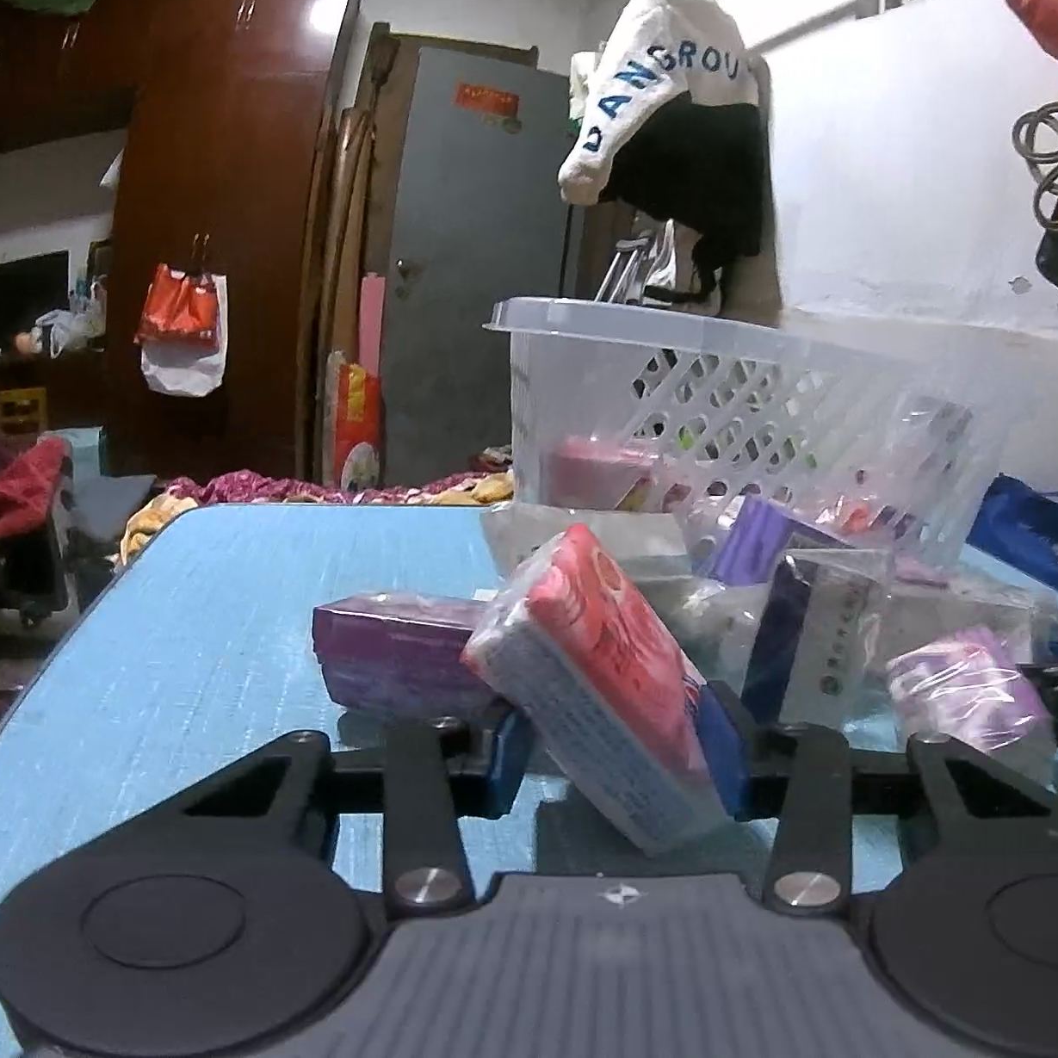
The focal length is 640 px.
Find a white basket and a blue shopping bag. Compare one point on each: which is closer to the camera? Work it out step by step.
White basket: pixel (737, 406), depth ≈ 25.3 cm
Blue shopping bag: pixel (1043, 542), depth ≈ 65.9 cm
Comparison: 25.3 < 65.9
Closer: white basket
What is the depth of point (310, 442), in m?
2.250
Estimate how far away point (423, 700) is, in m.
0.164
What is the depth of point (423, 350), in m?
2.494
